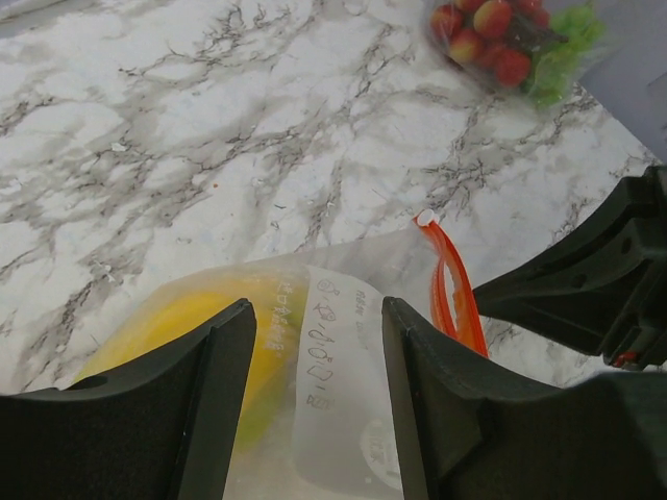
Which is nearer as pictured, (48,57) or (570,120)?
(48,57)

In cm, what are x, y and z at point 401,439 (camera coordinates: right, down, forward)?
(1.7, 5.0, 11.0)

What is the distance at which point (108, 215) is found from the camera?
0.334 metres

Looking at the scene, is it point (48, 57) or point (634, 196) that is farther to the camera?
point (48, 57)

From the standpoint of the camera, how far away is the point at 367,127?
0.431 m

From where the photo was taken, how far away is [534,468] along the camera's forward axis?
0.148 ft

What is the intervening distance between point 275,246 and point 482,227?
217 mm

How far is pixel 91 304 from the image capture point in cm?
30.9

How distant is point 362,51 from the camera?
46.4 cm

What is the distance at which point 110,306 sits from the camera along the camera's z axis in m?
0.312

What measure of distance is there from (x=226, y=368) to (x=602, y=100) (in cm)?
64.7

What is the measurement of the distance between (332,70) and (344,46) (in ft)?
0.131

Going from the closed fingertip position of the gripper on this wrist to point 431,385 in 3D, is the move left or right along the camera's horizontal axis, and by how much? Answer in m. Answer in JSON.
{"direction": "right", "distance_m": 0.025}

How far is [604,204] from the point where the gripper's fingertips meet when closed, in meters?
0.169

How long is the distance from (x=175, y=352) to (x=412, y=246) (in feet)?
1.072

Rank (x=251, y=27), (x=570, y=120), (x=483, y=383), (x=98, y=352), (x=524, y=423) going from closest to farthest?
(x=524, y=423) → (x=483, y=383) → (x=98, y=352) → (x=251, y=27) → (x=570, y=120)

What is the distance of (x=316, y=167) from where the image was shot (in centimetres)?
39.9

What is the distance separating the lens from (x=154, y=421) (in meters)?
0.066

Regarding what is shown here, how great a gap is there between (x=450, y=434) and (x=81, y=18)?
0.488 m

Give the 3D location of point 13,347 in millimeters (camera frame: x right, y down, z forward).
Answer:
(-231, 65, 287)

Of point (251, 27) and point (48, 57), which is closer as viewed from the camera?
point (48, 57)

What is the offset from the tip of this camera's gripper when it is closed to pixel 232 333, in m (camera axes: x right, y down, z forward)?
(-0.023, 0.004, -0.033)

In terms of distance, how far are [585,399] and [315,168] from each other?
378mm

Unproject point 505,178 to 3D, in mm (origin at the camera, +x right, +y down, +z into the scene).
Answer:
(190, -87, 458)

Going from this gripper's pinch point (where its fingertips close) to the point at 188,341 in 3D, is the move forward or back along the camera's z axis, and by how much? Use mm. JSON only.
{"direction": "back", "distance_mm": 49}

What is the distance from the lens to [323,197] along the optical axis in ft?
1.280

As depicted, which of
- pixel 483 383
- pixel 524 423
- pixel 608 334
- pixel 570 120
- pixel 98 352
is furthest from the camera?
pixel 570 120
